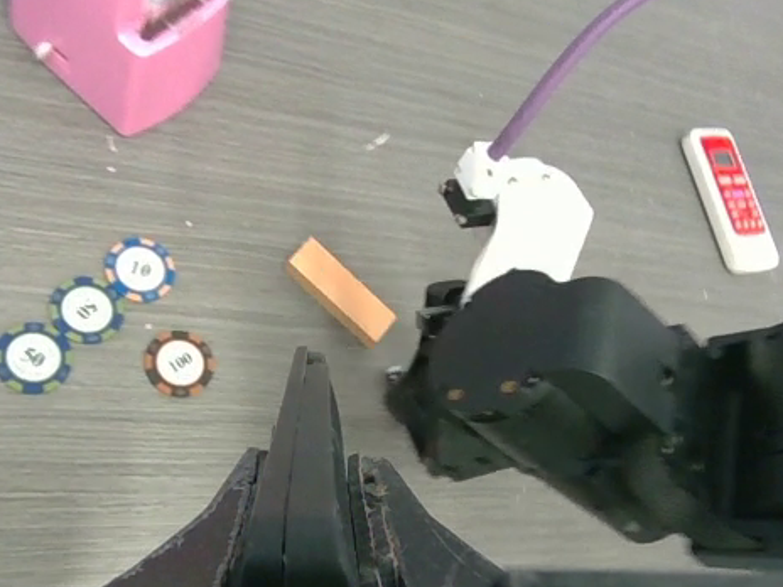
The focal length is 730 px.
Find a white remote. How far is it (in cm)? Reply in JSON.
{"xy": [709, 147], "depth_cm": 64.1}
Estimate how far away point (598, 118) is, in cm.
62.0
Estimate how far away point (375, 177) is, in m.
0.514
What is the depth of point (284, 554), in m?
0.084
